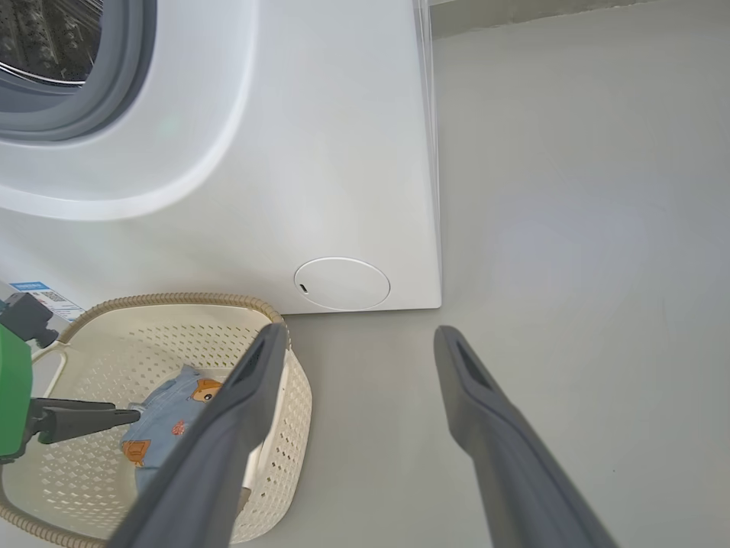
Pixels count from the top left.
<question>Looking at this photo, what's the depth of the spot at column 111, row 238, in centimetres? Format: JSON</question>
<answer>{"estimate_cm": 37.3}</answer>
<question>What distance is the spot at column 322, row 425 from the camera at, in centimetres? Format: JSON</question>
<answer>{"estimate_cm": 41.0}</answer>
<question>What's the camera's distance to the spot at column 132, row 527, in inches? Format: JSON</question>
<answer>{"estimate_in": 2.1}</answer>
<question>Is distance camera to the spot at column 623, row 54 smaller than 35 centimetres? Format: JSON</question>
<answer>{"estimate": false}</answer>
